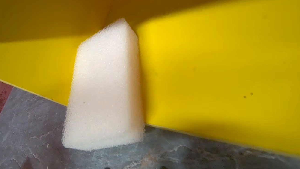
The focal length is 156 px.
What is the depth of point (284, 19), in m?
0.103
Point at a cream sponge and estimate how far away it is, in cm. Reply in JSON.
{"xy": [105, 87], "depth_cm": 13.5}
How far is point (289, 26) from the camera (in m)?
0.100
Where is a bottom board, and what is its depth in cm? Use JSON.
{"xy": [225, 61], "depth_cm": 11.4}
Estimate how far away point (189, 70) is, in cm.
12.7
